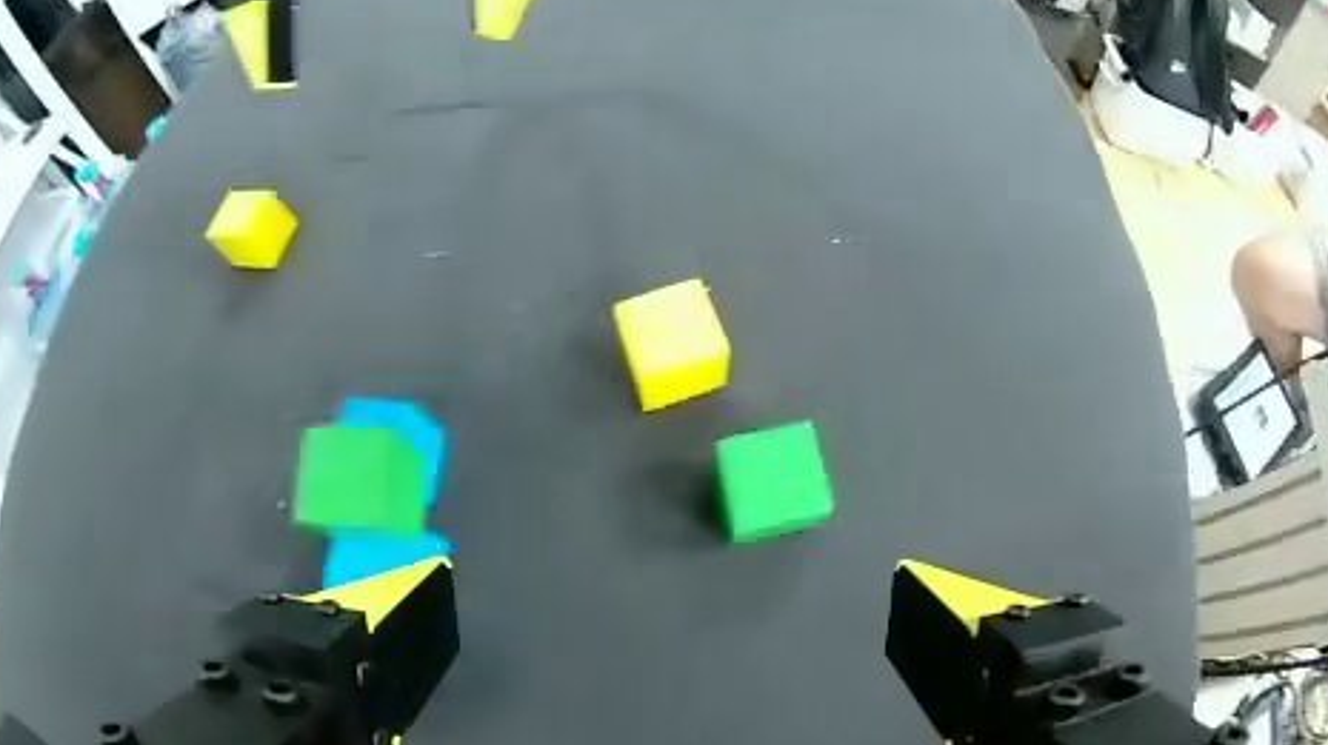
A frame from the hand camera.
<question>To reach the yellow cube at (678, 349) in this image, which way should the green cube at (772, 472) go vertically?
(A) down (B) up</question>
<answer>B</answer>
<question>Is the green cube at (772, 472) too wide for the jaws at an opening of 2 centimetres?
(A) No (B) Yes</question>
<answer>B</answer>
